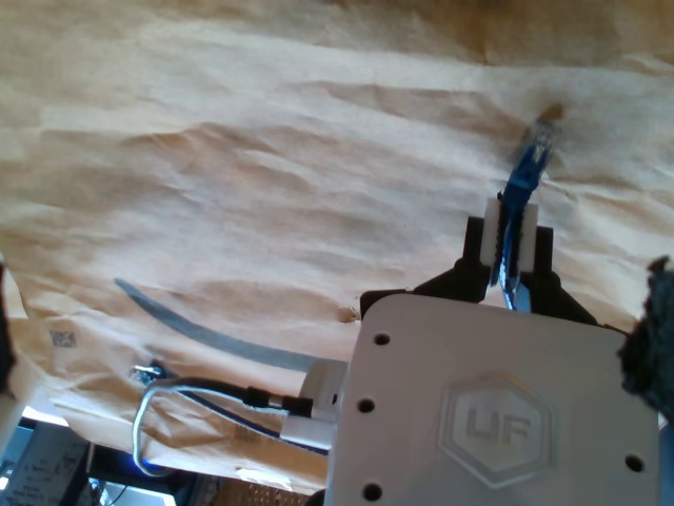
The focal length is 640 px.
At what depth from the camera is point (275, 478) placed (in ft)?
1.895

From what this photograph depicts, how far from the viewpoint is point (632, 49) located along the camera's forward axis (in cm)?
22.6

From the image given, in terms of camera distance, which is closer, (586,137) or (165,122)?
(586,137)

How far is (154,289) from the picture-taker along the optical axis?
432 millimetres

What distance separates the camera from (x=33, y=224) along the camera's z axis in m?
0.400

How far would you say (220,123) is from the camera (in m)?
0.301

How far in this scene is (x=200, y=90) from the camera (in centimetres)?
28.1

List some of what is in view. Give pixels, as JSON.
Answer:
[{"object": "cable", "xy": [518, 196]}]

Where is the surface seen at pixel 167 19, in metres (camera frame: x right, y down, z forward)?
(-0.063, -0.090, 0.245)

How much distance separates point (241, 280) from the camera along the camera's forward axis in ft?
1.339

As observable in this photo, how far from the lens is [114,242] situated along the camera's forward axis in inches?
15.73

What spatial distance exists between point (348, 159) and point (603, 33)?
0.126m

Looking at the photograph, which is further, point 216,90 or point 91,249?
point 91,249

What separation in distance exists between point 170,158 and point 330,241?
0.099 meters

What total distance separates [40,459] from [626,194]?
2.695m

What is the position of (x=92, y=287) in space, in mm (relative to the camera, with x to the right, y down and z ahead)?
(-167, 21, 444)

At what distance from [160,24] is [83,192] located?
0.490 feet

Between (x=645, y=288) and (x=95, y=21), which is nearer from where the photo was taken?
(x=95, y=21)
